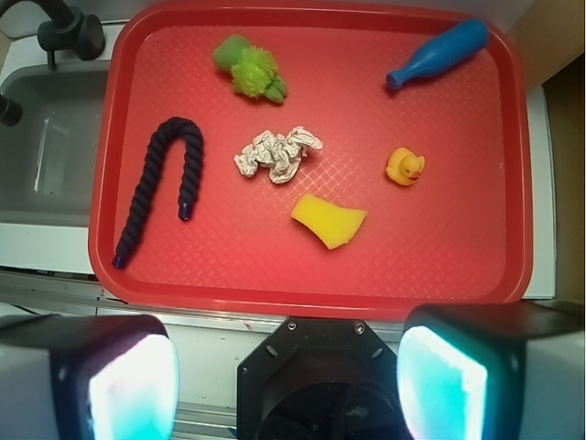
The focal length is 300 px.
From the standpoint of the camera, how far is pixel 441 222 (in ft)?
0.935

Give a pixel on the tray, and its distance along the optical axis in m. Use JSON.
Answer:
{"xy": [311, 295], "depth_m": 0.280}

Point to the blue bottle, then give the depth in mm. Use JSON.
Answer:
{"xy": [438, 55], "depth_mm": 275}

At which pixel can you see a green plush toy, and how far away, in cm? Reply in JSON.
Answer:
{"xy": [250, 68], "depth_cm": 28.3}

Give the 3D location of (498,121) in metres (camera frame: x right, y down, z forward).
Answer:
(0.226, -0.106, 0.294)

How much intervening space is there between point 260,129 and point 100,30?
0.726 feet

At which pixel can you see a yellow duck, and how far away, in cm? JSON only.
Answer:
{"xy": [405, 167], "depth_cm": 27.4}

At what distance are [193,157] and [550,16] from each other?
1.194 feet

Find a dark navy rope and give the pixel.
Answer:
(145, 191)

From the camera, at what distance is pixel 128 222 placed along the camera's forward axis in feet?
0.941

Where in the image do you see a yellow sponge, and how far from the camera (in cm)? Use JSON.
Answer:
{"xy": [330, 221], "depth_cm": 27.0}

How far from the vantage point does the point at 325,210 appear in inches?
10.73

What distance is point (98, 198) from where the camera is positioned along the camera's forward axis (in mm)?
286

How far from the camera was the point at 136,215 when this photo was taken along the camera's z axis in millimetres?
288

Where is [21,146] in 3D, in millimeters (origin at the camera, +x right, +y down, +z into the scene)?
(-293, -89, 319)

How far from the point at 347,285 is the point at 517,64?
286 mm

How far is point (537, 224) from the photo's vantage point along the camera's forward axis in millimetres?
285

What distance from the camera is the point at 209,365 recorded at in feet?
0.930

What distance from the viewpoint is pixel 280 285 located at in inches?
11.20

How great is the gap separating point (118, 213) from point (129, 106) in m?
0.115
